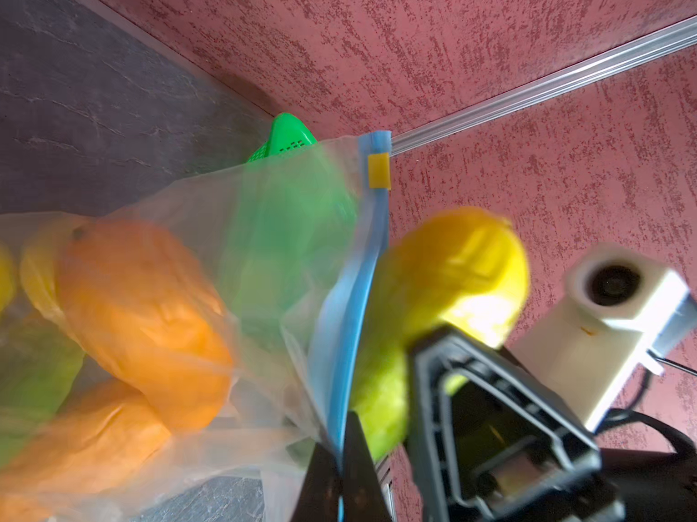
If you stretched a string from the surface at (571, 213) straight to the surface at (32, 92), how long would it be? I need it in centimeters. It's about 84.1 cm.
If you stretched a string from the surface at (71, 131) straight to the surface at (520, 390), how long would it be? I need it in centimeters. It's about 41.7 cm.
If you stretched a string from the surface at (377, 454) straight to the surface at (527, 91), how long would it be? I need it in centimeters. It's about 78.4 cm.
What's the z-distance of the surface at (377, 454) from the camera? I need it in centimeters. It's 10.5 cm away.
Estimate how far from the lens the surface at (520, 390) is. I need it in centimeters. I'd say 10.0 cm.
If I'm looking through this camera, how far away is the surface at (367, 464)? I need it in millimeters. 74 mm.
